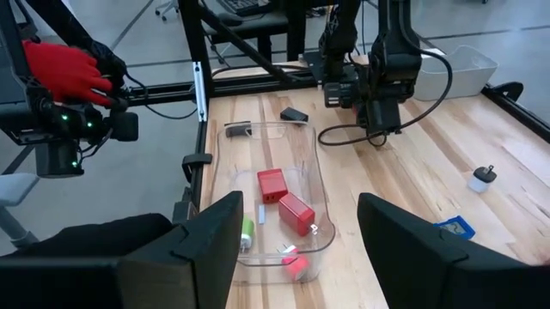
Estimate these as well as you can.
From the camera, how far is the red charger block near <271, 183>?
Answer:
~50 cm.
The red charger block near <271, 183> on the left side of the tool? Return a boolean.
Answer:
True
